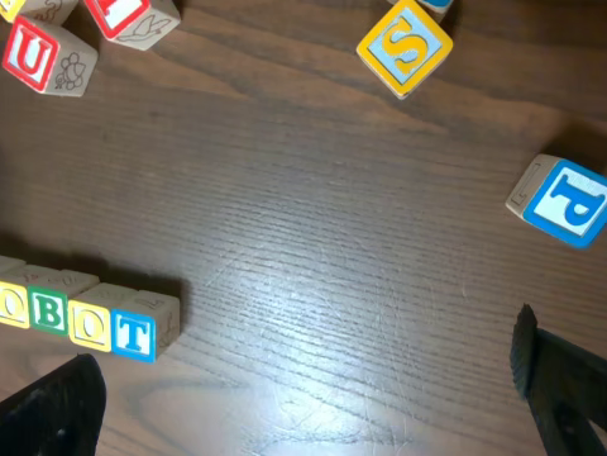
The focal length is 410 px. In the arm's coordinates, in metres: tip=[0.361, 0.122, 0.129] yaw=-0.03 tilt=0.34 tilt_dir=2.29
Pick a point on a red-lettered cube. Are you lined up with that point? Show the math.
Red-lettered cube: pixel (49, 58)
Going straight down, the gripper lands at: (356, 244)
Offset right in the picture ≈ -0.156 m
Offset up in the picture ≈ 0.098 m
Picture right, in the arm's axes = (cos(yaw), sin(yaw)) = (cos(-0.03), sin(-0.03)) = (1.000, -0.030)
Picture up, in the arm's axes = (-sin(yaw), cos(yaw)) = (0.030, 1.000)
Move = offset right · picture right + offset up · picture up = -0.156 · (1.000, -0.030) + 0.098 · (0.030, 1.000) = (-0.153, 0.103) m
Goal = tip + move = (0.361, 0.122) + (-0.153, 0.103) = (0.208, 0.225) m
Distance to move = √((-0.153)² + 0.103²) = 0.184 m
Lined up (within 0.02 m)? 0.184 ≥ 0.02, so no
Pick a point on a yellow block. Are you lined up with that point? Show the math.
Yellow block: pixel (406, 46)
Going straight down, the gripper lands at: (356, 244)
Offset right in the picture ≈ 0.022 m
Offset up in the picture ≈ 0.095 m
Picture right, in the arm's axes = (cos(yaw), sin(yaw)) = (cos(-0.03), sin(-0.03)) = (1.000, -0.030)
Picture up, in the arm's axes = (-sin(yaw), cos(yaw)) = (0.030, 1.000)
Move = offset right · picture right + offset up · picture up = 0.022 · (1.000, -0.030) + 0.095 · (0.030, 1.000) = (0.025, 0.094) m
Goal = tip + move = (0.361, 0.122) + (0.025, 0.094) = (0.386, 0.216) m
Distance to move = √(0.025² + 0.094²) = 0.097 m
Lined up (within 0.02 m)? 0.097 ≥ 0.02, so no
